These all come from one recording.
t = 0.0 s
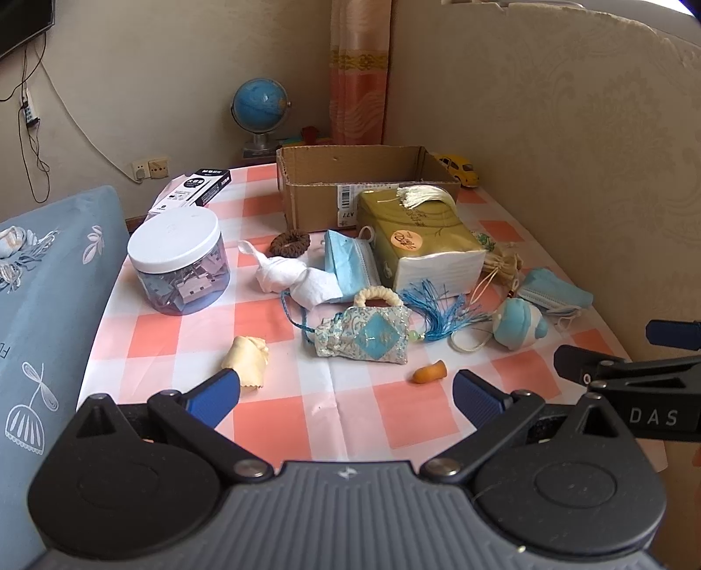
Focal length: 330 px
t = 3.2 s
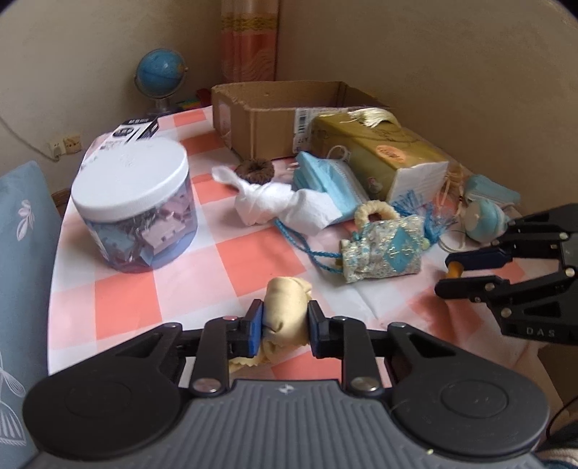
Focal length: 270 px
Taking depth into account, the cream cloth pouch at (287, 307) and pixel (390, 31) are 57 cm apart.
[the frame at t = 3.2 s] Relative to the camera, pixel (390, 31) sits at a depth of 39 cm.
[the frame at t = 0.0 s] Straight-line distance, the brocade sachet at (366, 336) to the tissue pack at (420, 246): 10 cm.
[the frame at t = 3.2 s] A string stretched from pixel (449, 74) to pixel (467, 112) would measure 8 cm.
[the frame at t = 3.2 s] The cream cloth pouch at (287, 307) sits 13 cm from the camera.
